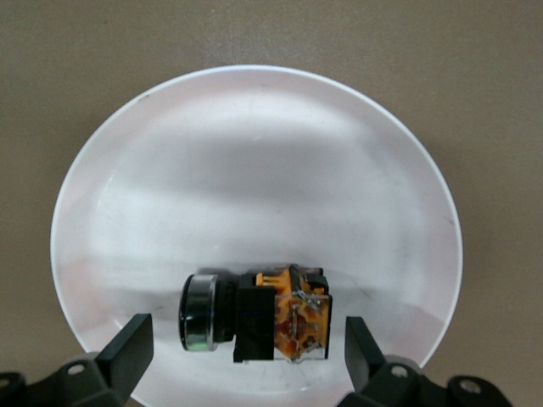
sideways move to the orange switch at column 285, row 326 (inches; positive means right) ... 0.6
